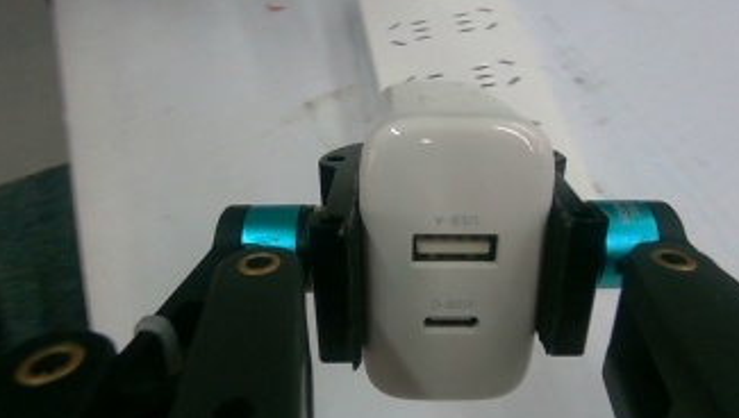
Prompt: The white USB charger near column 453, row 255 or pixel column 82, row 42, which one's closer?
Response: The white USB charger near column 453, row 255.

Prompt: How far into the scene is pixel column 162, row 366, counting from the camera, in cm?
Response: About 7.2 cm.

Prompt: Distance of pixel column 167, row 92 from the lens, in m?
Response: About 0.315 m.

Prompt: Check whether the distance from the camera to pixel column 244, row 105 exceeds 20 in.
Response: No.

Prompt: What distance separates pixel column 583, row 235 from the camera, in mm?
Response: About 83 mm.

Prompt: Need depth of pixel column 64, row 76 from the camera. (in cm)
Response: About 33.4 cm.

